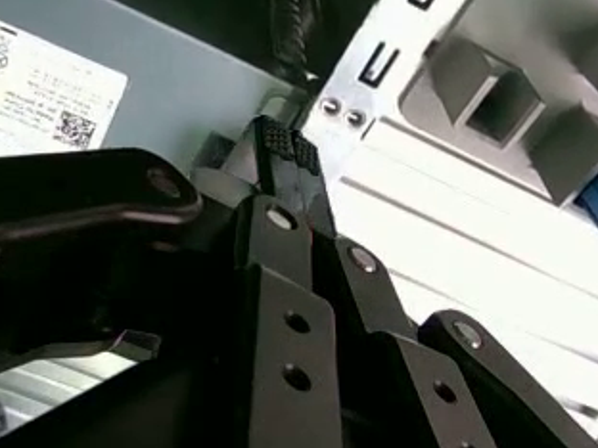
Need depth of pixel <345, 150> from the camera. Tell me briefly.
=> Close to 20.0cm.
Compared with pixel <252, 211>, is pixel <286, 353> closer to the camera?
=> Yes.
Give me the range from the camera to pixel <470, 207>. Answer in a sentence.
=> I'd estimate 42.1cm.
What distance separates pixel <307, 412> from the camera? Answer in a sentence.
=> The camera is 8.0cm from pixel <307, 412>.
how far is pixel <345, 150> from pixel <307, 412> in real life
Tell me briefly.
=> 12.7cm
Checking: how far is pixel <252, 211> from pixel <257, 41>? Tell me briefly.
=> 10.9cm
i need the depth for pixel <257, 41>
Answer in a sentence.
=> The camera is 21.8cm from pixel <257, 41>.
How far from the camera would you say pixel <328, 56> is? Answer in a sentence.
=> It's roughly 23.6cm from the lens.
